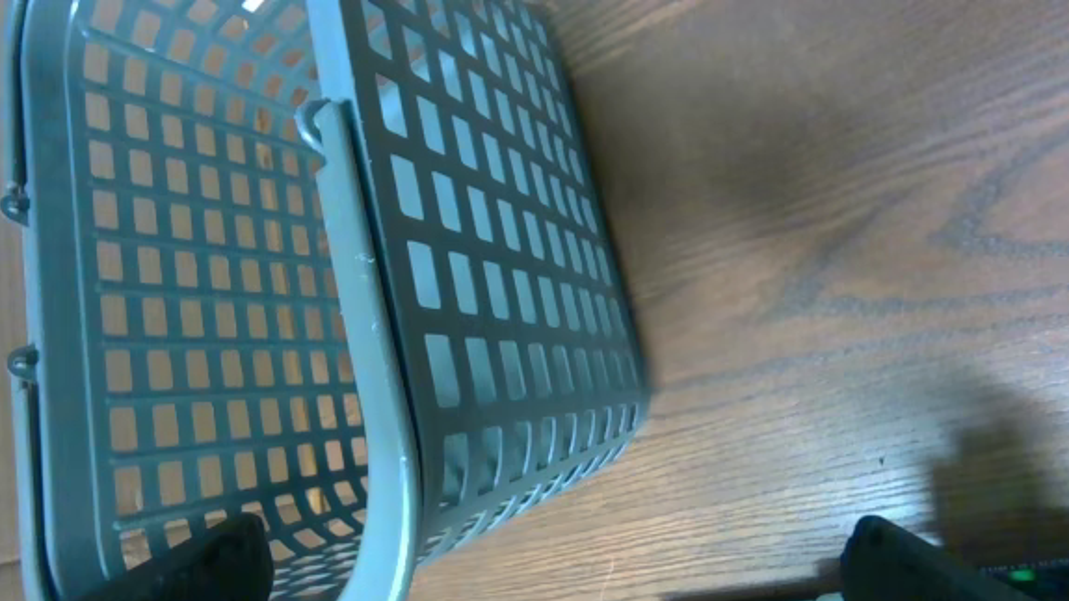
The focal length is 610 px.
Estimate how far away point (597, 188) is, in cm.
44.4
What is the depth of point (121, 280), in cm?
31.0
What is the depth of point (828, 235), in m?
0.360
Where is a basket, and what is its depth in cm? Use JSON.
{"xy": [329, 356], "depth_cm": 42.2}
